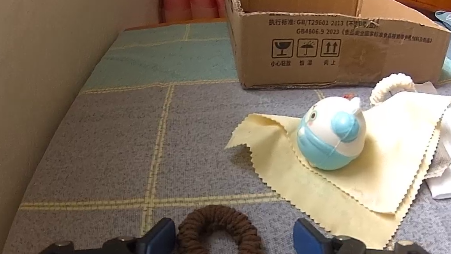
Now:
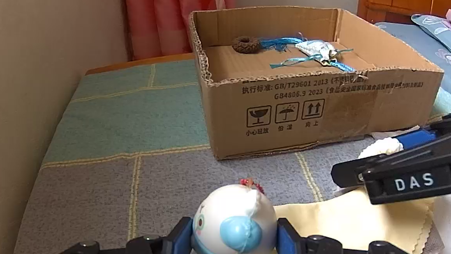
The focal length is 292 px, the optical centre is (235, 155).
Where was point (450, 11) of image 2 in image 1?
out of view
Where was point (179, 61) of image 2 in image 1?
[213, 23]
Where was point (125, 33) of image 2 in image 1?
[159, 7]
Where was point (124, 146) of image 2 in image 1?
[159, 78]
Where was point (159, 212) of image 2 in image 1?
[188, 122]
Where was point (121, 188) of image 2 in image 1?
[154, 105]
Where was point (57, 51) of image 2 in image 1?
[101, 5]
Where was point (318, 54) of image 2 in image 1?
hidden
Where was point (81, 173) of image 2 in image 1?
[117, 96]
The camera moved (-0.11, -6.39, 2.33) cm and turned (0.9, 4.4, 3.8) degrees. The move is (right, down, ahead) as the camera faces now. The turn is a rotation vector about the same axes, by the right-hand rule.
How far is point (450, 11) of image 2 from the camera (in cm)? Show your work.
Match in image 1: out of view, so can't triangulate
Estimated depth ≈ 81.2 cm
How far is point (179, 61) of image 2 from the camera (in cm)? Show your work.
Match in image 1: (213, 23)
Lens distortion: too large to triangulate
Estimated depth ≈ 41.3 cm
